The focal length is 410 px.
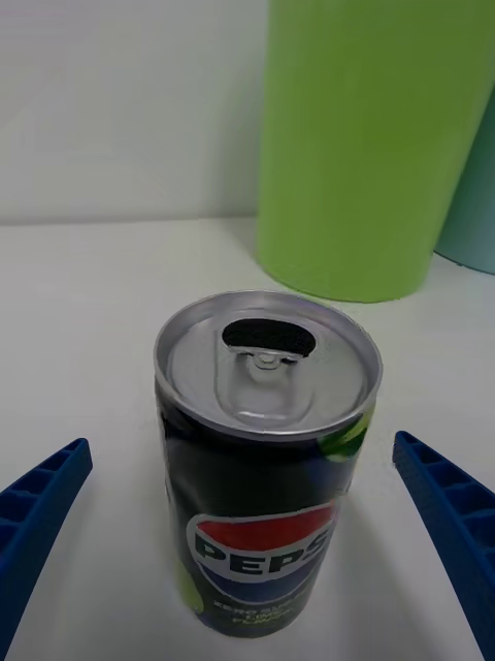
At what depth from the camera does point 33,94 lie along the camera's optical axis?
0.352 m

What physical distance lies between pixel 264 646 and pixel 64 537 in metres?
0.084

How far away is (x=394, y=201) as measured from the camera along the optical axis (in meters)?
0.264

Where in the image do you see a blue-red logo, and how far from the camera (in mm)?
[263,533], 93 mm

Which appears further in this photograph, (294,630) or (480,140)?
(480,140)

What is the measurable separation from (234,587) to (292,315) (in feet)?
0.250

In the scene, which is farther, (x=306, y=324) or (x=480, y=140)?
(x=480, y=140)

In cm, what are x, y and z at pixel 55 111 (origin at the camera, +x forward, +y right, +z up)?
(36.2, -17.2, 19.9)

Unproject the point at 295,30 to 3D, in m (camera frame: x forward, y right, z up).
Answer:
(0.233, 0.029, 0.176)

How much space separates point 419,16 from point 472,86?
0.055 metres

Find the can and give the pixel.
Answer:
[258,496]

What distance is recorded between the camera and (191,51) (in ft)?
1.157

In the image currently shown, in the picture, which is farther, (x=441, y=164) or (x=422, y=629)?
(x=441, y=164)

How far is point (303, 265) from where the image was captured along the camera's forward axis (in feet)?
0.995

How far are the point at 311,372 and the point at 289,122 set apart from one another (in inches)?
8.79

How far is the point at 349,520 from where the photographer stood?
0.165m

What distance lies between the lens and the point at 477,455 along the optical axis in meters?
0.194

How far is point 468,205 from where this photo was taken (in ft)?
1.145

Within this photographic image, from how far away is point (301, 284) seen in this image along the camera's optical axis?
0.312 meters
